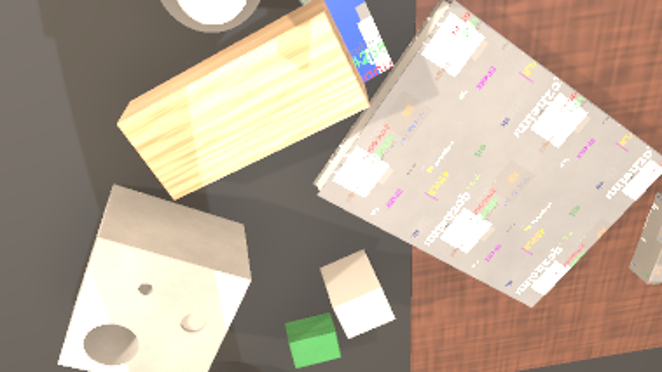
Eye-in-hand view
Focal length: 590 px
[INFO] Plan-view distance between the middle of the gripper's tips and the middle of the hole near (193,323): 15.4 cm
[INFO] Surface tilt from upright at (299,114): 80 degrees
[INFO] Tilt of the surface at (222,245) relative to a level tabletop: 90 degrees
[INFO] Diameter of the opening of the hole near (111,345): 3.6 cm
